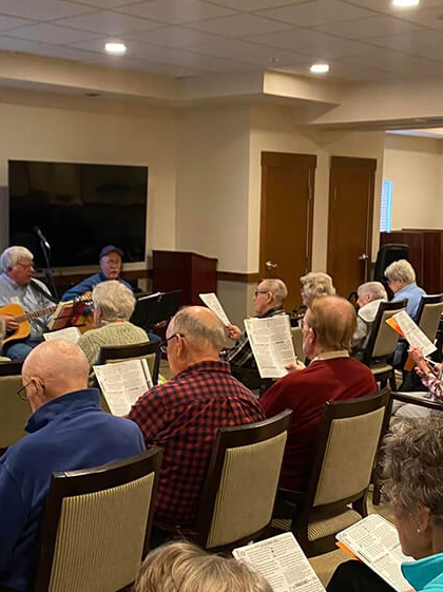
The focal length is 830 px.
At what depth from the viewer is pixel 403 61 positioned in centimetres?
700

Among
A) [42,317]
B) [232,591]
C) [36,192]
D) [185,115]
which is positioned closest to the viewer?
[232,591]

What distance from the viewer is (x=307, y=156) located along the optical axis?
9.19 m

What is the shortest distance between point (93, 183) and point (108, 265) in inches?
47.6

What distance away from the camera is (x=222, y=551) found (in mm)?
2632

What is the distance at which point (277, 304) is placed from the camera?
18.5 feet

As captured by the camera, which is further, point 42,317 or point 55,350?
point 42,317

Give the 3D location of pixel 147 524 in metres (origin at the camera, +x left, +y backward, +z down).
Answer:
(0.20, -2.23, 0.63)

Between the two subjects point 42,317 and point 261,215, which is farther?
point 261,215

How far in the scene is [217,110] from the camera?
8.78m

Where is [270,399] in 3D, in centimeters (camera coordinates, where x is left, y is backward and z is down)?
(-19, -315, 40)

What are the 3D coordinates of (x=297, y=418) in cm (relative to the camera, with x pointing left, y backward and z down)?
(-28, -309, 46)

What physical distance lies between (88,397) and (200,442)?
1.67 ft

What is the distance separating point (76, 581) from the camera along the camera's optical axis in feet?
6.77

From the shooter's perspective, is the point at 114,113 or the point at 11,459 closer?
the point at 11,459

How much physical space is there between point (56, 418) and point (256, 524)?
85cm

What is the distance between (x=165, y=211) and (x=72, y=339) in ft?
17.6

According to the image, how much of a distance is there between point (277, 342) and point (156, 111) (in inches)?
208

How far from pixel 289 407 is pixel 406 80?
18.8ft

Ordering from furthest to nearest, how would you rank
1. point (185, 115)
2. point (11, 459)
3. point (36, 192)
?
1. point (185, 115)
2. point (36, 192)
3. point (11, 459)

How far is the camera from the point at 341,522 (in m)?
3.04

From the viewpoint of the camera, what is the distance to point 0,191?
753 centimetres

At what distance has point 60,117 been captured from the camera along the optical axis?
7.98 m
